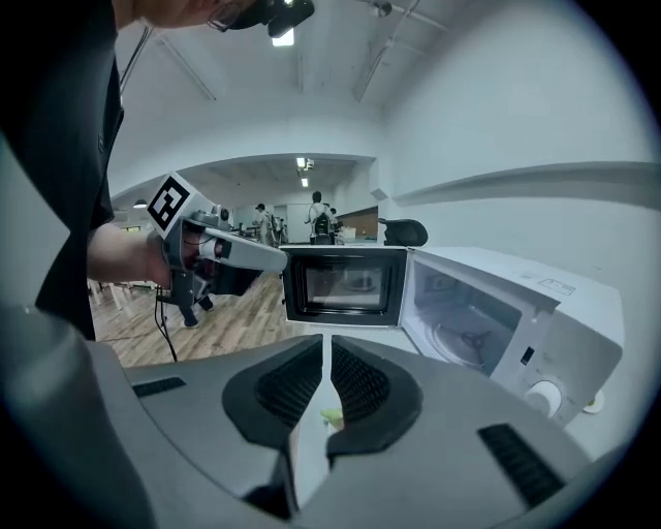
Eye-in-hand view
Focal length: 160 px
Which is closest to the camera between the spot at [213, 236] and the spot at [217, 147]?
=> spot at [213, 236]
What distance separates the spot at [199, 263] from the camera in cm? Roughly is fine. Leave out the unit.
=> 16
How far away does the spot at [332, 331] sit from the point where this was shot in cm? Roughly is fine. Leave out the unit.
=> 45
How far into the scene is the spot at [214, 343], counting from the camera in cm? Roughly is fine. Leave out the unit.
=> 128
